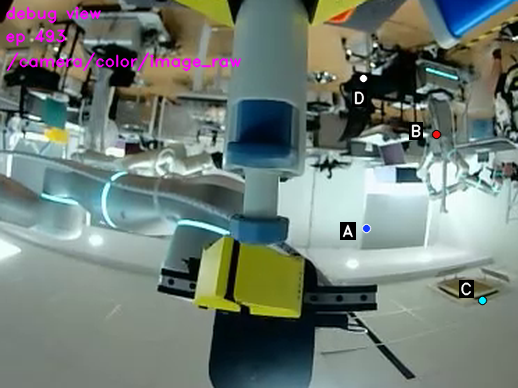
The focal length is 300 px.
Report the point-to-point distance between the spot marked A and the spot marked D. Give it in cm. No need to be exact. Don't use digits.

three hundred eighty-four centimetres

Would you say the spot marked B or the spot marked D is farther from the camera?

the spot marked B

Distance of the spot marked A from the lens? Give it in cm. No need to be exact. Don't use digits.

five hundred thirty-six centimetres

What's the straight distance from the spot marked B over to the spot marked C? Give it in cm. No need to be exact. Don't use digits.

two hundred twenty-three centimetres

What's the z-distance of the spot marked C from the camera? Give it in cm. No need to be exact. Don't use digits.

two hundred seventy-one centimetres

